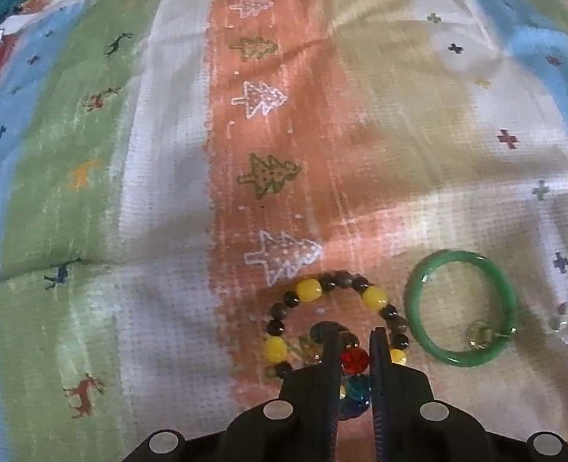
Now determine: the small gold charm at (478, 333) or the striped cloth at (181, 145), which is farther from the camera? the striped cloth
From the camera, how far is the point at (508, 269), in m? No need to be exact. ~0.21m
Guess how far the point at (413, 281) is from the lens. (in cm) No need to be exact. ~21cm
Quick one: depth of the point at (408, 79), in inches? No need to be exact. ~11in
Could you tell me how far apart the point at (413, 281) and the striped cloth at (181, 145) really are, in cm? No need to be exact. ~19cm
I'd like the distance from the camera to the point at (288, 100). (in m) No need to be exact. ~0.27m
